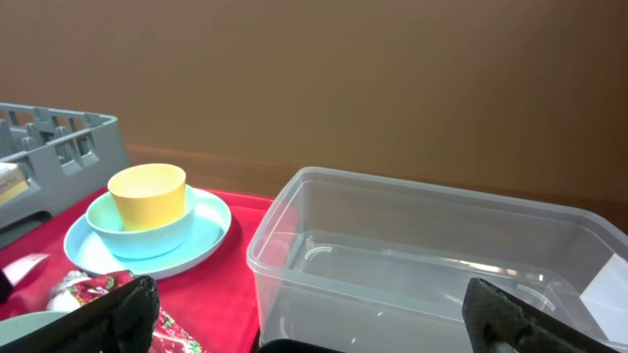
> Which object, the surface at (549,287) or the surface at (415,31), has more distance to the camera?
The surface at (415,31) is further away.
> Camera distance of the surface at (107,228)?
Maybe 36.0 cm.
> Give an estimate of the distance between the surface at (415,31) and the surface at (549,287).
Around 39.0 cm, point to point.
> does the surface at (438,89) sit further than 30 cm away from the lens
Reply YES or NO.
YES
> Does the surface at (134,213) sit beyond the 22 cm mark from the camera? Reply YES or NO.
YES
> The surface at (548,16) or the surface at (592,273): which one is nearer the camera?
Looks like the surface at (592,273).
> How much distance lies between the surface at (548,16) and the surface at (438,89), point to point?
Close to 17.2 cm.
